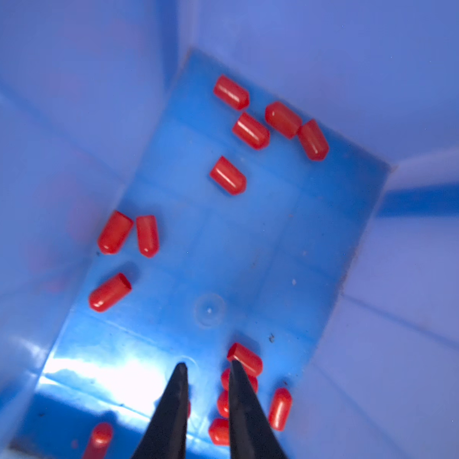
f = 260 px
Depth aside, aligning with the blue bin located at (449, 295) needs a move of 8.5 cm to the right and 2.6 cm up.
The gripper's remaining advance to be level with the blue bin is 1.1 cm.
